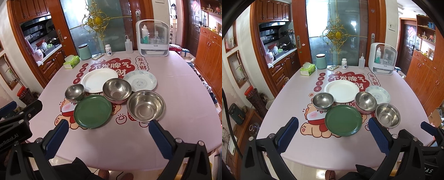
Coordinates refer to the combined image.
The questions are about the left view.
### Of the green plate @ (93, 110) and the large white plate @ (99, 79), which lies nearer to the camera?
green plate

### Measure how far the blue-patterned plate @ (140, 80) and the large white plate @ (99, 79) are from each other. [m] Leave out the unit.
0.244

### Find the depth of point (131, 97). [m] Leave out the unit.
0.377

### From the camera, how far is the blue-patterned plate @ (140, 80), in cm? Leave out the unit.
50.1

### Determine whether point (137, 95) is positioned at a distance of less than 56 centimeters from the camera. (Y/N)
Y

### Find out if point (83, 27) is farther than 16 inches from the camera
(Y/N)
Y

